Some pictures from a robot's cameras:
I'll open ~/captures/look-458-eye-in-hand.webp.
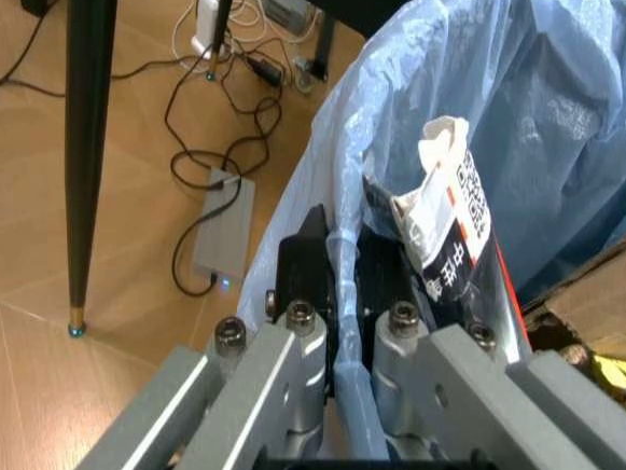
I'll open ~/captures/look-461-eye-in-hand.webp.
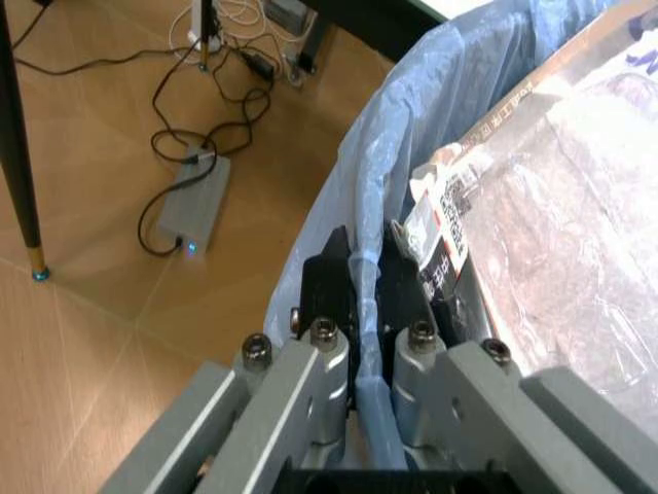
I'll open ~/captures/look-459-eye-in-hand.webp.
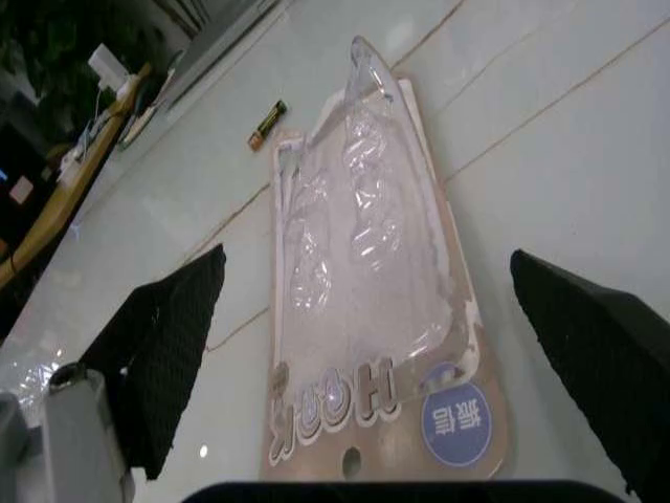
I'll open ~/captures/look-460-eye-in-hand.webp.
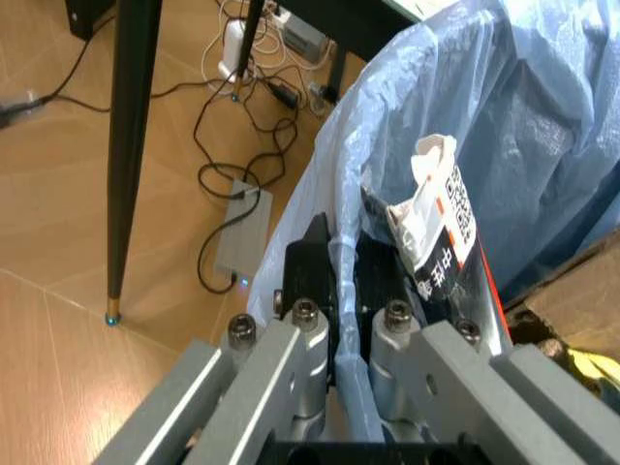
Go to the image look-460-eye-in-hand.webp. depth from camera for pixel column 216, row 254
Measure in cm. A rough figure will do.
94 cm

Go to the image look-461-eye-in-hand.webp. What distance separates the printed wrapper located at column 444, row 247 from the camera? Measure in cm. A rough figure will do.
14 cm

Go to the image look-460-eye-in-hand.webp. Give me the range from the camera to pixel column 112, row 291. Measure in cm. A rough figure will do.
68 cm

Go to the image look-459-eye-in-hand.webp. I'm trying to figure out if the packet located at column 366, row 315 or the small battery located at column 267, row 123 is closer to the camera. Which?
the packet

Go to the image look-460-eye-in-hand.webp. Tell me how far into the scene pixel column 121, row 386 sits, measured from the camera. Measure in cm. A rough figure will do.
72 cm

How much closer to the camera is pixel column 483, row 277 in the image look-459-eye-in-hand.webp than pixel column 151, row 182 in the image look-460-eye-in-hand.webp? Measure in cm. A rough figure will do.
83 cm

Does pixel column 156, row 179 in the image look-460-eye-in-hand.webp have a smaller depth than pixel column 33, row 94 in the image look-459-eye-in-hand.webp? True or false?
true

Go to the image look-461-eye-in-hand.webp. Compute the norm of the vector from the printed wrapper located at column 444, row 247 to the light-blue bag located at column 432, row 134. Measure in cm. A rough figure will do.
4 cm

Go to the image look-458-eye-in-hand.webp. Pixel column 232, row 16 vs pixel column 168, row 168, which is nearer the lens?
pixel column 168, row 168

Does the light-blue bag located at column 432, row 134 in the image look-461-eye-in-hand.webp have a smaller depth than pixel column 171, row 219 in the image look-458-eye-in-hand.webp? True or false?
true

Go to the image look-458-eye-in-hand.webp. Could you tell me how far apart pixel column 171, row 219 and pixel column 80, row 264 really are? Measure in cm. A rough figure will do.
36 cm

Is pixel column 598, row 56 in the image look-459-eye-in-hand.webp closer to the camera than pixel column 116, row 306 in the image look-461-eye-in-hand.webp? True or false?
true

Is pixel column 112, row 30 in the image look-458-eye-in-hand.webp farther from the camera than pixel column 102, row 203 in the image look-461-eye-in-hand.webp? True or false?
false

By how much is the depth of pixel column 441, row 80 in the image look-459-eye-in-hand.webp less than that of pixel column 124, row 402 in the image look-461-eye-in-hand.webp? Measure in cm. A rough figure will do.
54 cm

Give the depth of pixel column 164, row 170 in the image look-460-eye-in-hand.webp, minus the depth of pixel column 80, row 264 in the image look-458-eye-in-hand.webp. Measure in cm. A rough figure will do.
40 cm

